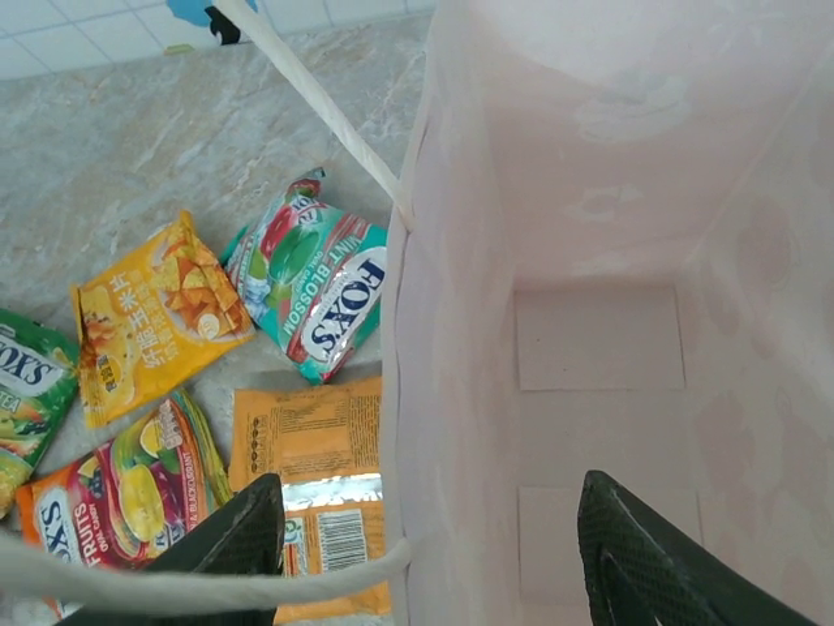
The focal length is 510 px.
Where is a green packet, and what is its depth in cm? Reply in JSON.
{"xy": [39, 359], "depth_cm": 42.5}
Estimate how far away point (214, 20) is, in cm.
51.3
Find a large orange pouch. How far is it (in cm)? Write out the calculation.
Pixel: (163, 312)
Edges: (79, 364), (222, 271)
Span in the image = sqrt((222 - 79)^2 + (364 - 271)^2) = 171 px
Actual span ≈ 14.0 cm
Depth = focal length * actual span / span in the image = 510 * 14.0 / 171 = 41.8 cm
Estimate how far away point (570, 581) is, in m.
0.307
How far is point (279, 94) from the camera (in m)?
0.480
